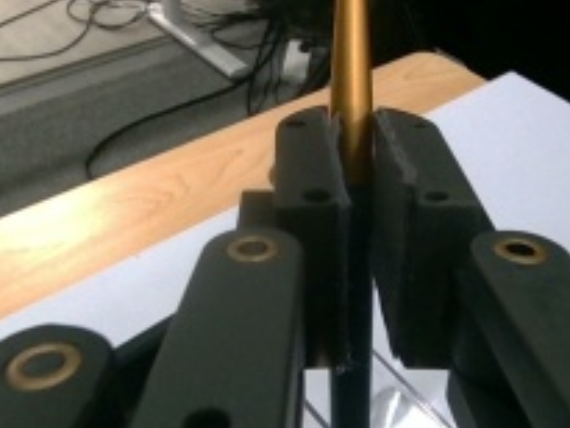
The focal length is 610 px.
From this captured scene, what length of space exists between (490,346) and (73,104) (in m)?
1.679

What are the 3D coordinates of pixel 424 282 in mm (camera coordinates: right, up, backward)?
(21, -10, -88)

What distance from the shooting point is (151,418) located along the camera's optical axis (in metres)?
0.055

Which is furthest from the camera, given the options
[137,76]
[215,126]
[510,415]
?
[137,76]

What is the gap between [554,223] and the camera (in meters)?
0.408

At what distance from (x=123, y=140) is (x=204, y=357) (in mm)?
1514

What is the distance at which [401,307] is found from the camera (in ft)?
0.297

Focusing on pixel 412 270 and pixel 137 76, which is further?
pixel 137 76

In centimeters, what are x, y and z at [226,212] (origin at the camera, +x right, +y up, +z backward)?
(-3.8, 0.1, -40.2)

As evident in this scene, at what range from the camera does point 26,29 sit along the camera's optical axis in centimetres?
186.9

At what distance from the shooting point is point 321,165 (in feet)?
0.318

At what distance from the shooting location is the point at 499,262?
0.076 meters

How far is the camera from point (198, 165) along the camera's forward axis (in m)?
0.469

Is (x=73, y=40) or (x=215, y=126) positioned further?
(x=73, y=40)

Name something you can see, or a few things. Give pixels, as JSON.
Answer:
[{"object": "pen", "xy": [348, 37]}]

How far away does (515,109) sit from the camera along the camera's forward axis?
20.01 inches

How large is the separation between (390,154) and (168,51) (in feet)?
6.093

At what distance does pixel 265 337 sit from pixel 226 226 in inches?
13.01
